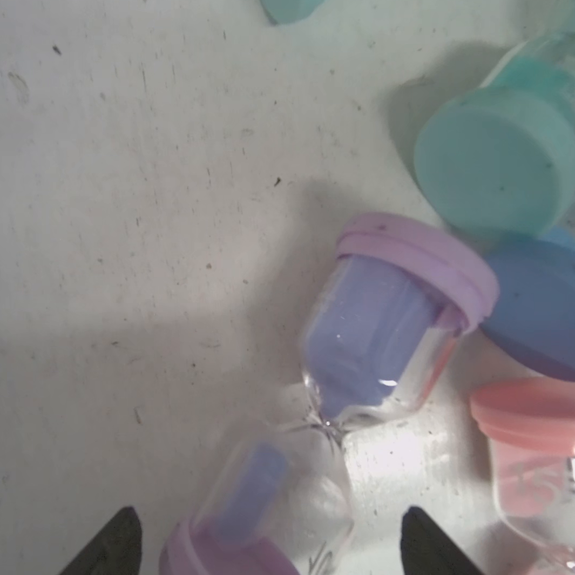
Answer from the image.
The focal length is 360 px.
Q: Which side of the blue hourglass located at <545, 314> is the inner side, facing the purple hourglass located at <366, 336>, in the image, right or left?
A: Left.
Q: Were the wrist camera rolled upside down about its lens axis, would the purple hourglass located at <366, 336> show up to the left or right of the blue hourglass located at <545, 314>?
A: Right.
